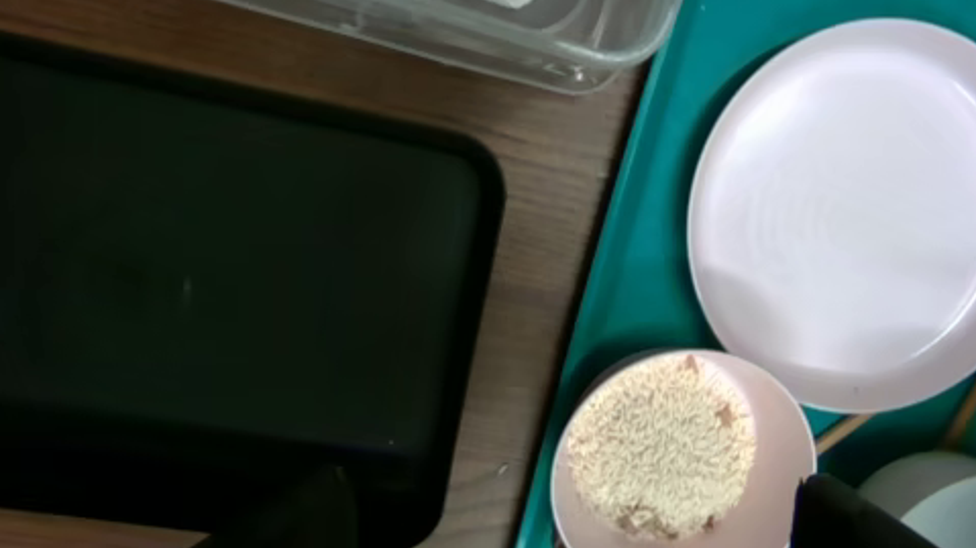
If the camera had to face the round white plate at <871, 210> squarely, which way would it rotate, left or right?
[1] left [2] right
[2] right
To make the centring error on the round white plate at <871, 210> worse, should the camera be rotated right or left?
[1] right [2] left
[2] left
